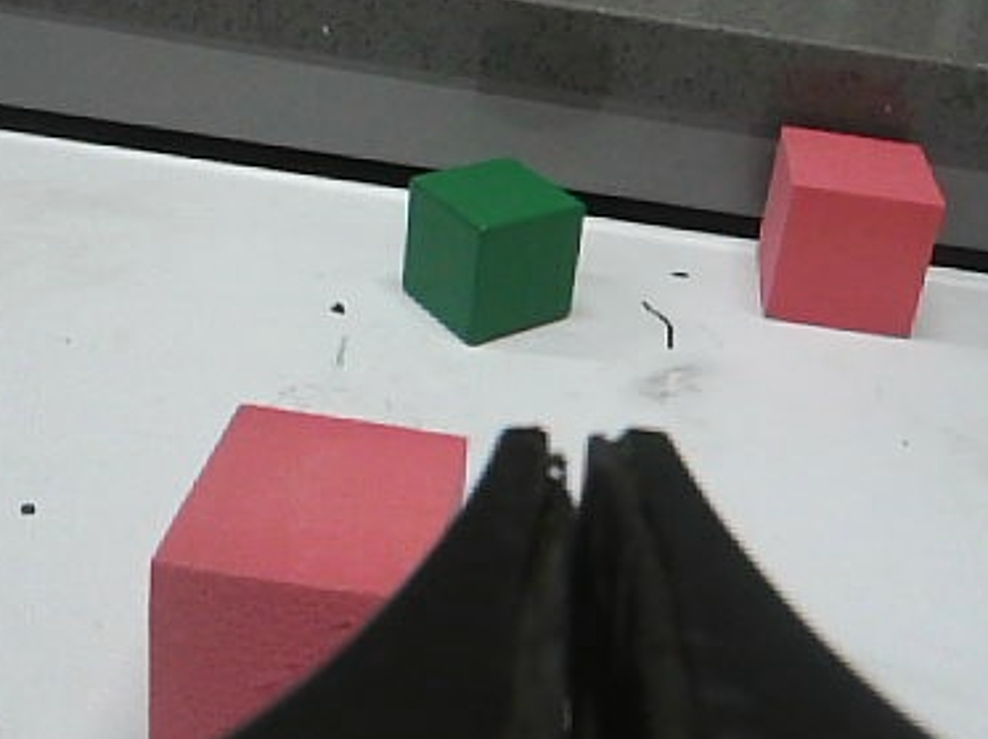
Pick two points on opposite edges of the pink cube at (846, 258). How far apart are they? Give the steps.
True size ≈ 8.0 cm
Endpoints: (836, 327), (865, 139)
Apparent size = √((865 - 836)² + (327 - 139)²) = 190 px
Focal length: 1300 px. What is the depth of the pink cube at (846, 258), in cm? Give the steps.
Distance from the camera = focal length × true size / apparent size = 1300 × 8.0 / 190 = 54.7 cm
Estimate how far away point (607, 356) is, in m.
0.485
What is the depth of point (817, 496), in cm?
42.6
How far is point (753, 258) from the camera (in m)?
0.573
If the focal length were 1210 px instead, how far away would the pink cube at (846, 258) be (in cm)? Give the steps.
Distance from the camera = focal length × true size / apparent size = 1210 × 8.0 / 190 = 50.9 cm
